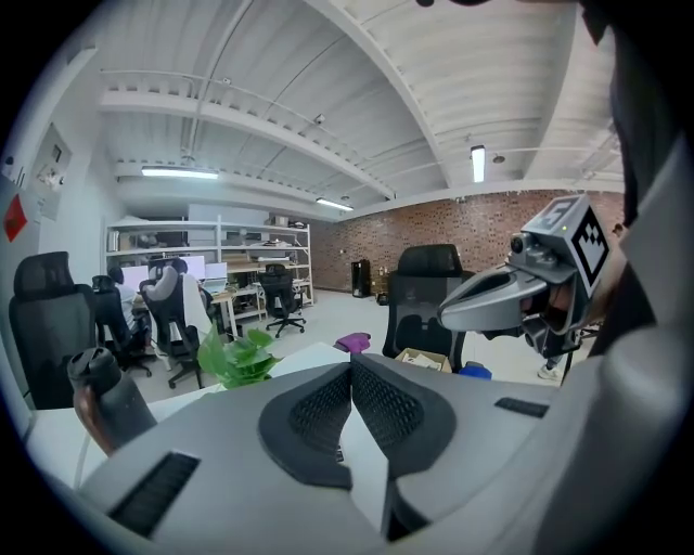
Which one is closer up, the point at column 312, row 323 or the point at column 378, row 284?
The point at column 312, row 323
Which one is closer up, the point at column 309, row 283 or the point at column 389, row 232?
The point at column 309, row 283
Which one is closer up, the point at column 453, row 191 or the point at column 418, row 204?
The point at column 453, row 191
